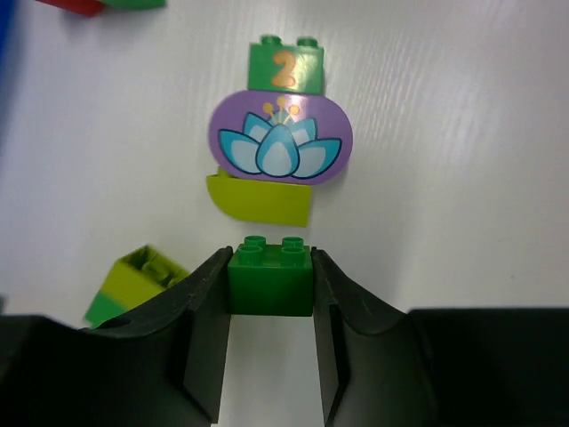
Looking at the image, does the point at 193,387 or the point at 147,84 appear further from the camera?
the point at 147,84

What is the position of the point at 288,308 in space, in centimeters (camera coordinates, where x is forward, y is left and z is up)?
(12.8, 0.0, -3.5)

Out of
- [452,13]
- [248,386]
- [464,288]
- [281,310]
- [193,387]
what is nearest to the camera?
[193,387]

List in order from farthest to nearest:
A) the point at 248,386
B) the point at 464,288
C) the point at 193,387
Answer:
1. the point at 248,386
2. the point at 464,288
3. the point at 193,387

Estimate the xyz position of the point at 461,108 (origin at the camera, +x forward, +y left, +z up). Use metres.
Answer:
(0.170, -0.085, 0.052)

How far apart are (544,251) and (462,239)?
0.042 meters

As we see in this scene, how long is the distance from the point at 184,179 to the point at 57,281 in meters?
0.101

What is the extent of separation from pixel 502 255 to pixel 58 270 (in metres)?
0.248

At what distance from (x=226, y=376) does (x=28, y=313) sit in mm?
126

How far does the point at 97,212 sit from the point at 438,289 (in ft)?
0.632

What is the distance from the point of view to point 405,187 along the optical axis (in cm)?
17.8

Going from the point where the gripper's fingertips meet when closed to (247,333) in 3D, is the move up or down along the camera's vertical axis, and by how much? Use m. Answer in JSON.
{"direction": "down", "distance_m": 0.050}

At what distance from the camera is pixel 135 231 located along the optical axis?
195 mm

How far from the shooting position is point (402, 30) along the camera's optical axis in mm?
166

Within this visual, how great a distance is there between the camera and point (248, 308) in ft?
0.422

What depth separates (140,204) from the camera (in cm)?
19.2

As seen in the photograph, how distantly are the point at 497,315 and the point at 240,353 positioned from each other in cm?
18.9

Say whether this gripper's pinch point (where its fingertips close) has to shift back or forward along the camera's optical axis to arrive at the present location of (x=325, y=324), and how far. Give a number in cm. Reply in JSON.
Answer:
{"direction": "back", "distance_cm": 5.9}

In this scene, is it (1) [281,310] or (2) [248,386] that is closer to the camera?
(1) [281,310]

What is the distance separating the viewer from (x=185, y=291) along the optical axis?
0.319ft

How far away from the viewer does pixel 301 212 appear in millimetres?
155

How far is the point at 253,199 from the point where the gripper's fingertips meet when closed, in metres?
0.027

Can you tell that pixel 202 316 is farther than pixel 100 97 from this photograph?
No

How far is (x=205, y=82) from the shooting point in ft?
0.585

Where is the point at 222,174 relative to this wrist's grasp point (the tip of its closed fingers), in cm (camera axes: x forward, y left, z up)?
(0.8, 2.3, 3.6)

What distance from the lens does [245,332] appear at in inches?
7.83

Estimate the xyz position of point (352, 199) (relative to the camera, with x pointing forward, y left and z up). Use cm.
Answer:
(18.1, -3.4, 0.7)
